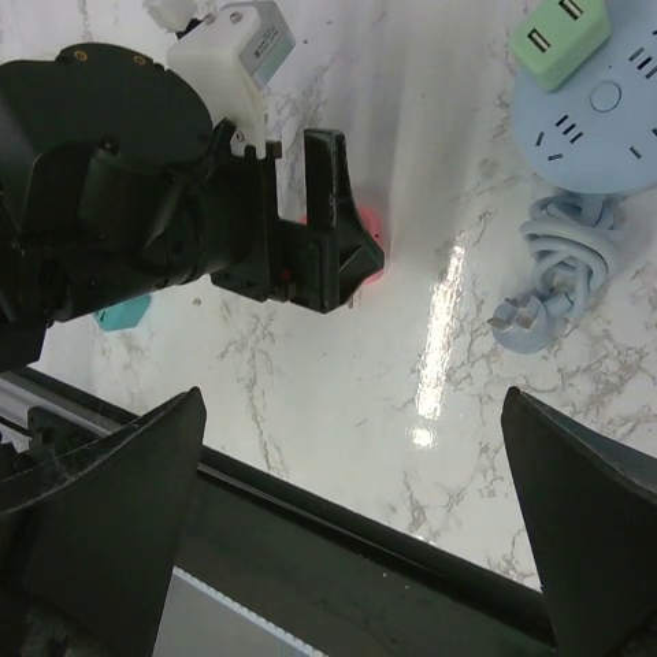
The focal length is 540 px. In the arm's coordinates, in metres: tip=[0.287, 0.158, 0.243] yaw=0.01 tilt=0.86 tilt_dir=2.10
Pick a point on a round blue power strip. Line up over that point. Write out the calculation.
Round blue power strip: pixel (630, 115)
Spot straight below the gripper: (520, 321)
Gap right in the image: about 0.053 m
Gap up in the image: about 0.111 m
Image right, in the arm's axes = (cos(yaw), sin(yaw)) = (cos(0.01), sin(0.01)) = (1.000, 0.010)
Image up, in the arm's axes = (-sin(yaw), cos(yaw)) = (-0.010, 1.000)
Move = gap right * image right + gap up * image up = 0.053 * (1.000, 0.010) + 0.111 * (-0.010, 1.000) = (0.052, 0.112) m
Target = tip + move = (0.287, 0.158) + (0.052, 0.112) = (0.339, 0.270) m
Length of the move = sqrt(0.052^2 + 0.112^2) = 0.123 m
Lined up before moving (within 0.02 m)? 0.123 >= 0.02, so no
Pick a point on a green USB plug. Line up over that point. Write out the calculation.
Green USB plug: pixel (563, 30)
Spot straight below the gripper: (520, 321)
Gap right in the image: about 0.026 m
Gap up in the image: about 0.143 m
Image right, in the arm's axes = (cos(yaw), sin(yaw)) = (cos(0.01), sin(0.01)) = (1.000, 0.010)
Image up, in the arm's axes = (-sin(yaw), cos(yaw)) = (-0.010, 1.000)
Move = gap right * image right + gap up * image up = 0.026 * (1.000, 0.010) + 0.143 * (-0.010, 1.000) = (0.025, 0.143) m
Target = tip + move = (0.287, 0.158) + (0.025, 0.143) = (0.312, 0.301) m
Length of the move = sqrt(0.025^2 + 0.143^2) = 0.145 m
Lined up before moving (within 0.02 m)? 0.145 >= 0.02, so no
